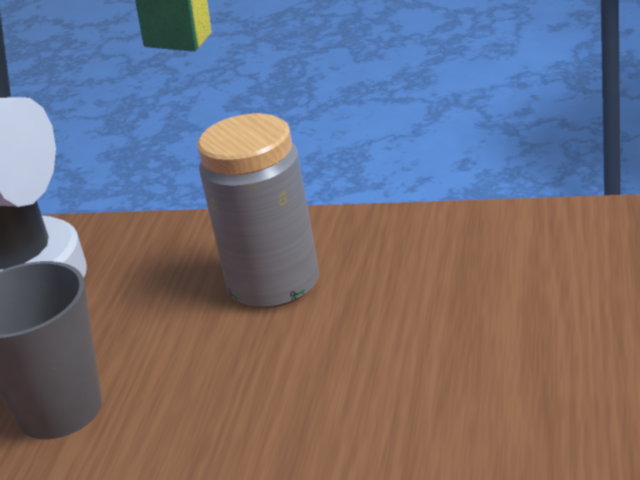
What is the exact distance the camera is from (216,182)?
2.466ft

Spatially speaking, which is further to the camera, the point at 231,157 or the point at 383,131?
the point at 383,131

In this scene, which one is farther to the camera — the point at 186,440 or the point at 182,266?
the point at 182,266

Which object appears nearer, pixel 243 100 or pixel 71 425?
pixel 71 425

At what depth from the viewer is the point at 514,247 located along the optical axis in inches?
32.43

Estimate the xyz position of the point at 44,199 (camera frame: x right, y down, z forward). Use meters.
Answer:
(-0.577, -0.085, 2.365)

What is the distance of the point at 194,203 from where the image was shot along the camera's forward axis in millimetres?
2254

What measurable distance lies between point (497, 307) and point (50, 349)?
0.30m

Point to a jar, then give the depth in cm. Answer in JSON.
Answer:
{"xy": [258, 210], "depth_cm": 75.6}

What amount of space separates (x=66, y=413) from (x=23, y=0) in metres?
3.01

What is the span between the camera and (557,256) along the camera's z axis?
806 mm

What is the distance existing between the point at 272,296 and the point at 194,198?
1500mm

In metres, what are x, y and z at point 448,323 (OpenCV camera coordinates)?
(0.086, 0.056, 0.759)

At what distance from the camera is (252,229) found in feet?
2.50

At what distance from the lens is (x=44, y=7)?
11.177ft

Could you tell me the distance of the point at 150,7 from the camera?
1.06 m

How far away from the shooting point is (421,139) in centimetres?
233.8

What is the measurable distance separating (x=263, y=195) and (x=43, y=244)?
0.20 m
